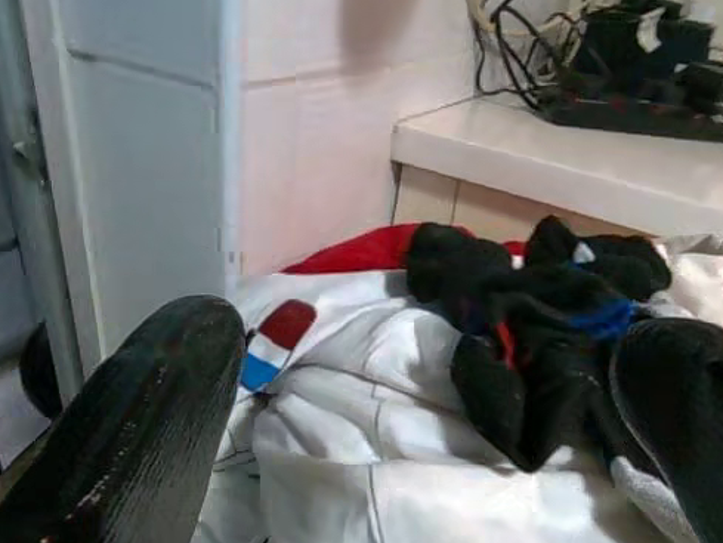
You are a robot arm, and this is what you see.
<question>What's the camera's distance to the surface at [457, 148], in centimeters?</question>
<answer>I'd estimate 53.0 centimeters.</answer>
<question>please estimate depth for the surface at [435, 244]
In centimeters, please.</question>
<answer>Its depth is about 29.0 centimeters.</answer>
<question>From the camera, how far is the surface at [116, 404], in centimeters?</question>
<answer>It's 6.6 centimeters away.</answer>
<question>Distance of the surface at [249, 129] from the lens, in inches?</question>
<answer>Somewhere near 14.7 inches.</answer>
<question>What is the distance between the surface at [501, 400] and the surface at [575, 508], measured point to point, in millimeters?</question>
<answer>Somewhere around 42 millimeters.</answer>
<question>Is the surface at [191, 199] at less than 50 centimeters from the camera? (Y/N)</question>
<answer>Y</answer>
